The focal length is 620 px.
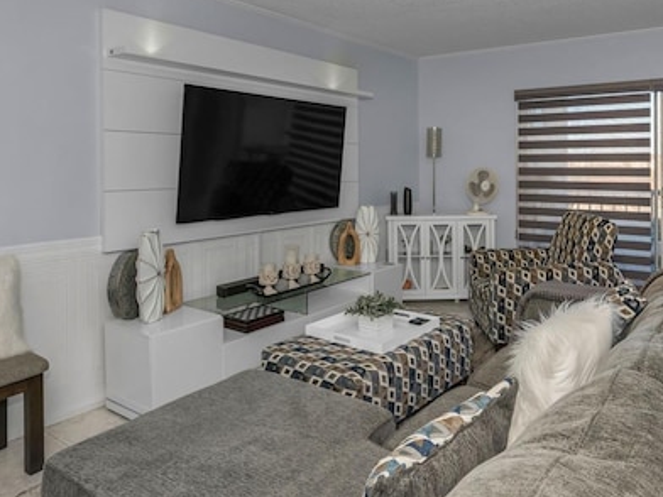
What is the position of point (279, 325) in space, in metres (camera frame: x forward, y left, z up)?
(3.94, 0.31, -0.49)

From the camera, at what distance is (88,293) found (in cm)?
357

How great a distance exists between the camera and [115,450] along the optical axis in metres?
1.86

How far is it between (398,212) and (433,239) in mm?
439

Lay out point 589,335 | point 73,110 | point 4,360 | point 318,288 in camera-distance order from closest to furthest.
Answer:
1. point 589,335
2. point 4,360
3. point 73,110
4. point 318,288

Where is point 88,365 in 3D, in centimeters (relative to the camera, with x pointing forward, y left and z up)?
(360, 133, -66)

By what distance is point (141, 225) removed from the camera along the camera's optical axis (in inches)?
149

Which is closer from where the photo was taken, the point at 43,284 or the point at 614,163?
the point at 43,284

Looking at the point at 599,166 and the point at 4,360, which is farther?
the point at 599,166

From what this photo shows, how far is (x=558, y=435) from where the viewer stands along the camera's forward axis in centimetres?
96

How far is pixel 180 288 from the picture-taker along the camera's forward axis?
12.6ft

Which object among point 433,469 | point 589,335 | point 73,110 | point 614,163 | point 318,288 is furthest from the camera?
point 614,163

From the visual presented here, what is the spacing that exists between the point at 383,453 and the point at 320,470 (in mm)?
230

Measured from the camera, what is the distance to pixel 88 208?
3573 millimetres

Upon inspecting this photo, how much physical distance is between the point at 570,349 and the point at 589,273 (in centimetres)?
263

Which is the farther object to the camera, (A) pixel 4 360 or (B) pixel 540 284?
(B) pixel 540 284

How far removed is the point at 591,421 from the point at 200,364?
2.80 metres

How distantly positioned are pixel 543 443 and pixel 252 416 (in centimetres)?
128

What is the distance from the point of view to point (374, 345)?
9.60 feet

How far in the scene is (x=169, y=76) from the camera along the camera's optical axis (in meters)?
3.88

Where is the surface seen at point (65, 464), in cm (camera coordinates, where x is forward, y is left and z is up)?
(182, 74, -61)

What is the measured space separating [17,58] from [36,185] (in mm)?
615

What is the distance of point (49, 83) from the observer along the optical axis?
3376mm
